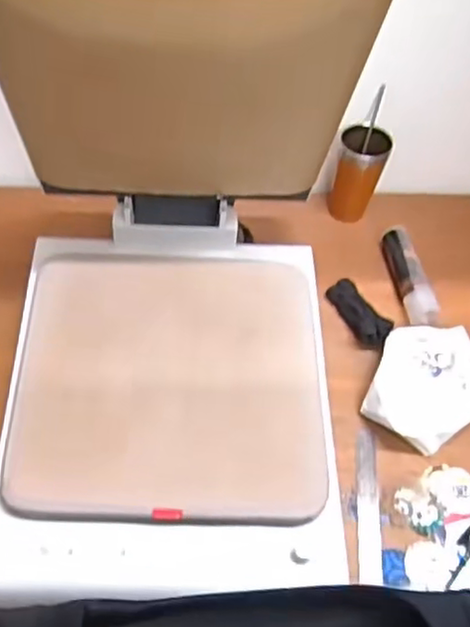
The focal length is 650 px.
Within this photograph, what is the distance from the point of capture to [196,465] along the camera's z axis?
2.567ft

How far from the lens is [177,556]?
0.71 meters

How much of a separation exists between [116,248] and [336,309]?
0.36 metres

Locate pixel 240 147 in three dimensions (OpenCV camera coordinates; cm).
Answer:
(0.6, -21.6, 89.2)

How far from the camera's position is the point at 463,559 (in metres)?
0.81

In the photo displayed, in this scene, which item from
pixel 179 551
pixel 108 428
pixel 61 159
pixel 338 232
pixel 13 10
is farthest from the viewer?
pixel 338 232

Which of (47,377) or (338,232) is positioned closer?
(47,377)

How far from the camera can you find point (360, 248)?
123.2 cm

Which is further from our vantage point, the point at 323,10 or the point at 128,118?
the point at 128,118

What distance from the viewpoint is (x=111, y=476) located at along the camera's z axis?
0.75 m

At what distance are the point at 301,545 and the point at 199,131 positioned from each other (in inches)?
20.95

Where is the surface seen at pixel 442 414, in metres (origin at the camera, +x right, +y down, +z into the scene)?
(0.285, 0.141, 0.899)

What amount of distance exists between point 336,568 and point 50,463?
355 mm

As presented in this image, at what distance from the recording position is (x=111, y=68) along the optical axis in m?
0.74

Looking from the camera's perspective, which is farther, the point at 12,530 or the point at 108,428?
the point at 108,428

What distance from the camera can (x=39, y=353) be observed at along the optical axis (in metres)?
0.82

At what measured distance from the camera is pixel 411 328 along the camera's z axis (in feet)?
3.40

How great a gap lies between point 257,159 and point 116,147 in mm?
191

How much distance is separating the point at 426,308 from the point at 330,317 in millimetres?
146

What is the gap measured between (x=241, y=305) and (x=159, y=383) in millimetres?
166

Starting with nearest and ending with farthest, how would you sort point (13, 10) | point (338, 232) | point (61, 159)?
point (13, 10)
point (61, 159)
point (338, 232)

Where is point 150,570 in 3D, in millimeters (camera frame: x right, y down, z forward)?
(-96, 296, 706)

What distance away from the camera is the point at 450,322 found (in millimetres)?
1109
